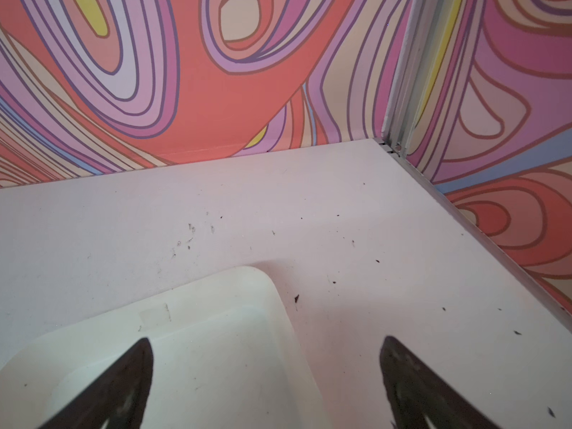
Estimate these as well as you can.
- depth to the point at (267, 112): 41.2 cm
- the point at (62, 219) vs the point at (313, 323) depth delta: 9.9 cm
- depth reading for the point at (493, 166): 31.5 cm
- depth of the point at (208, 332): 19.4 cm
- range the point at (493, 166) to the point at (347, 191): 17.0 cm
- the point at (347, 191) distance from viewpoint: 33.1 cm
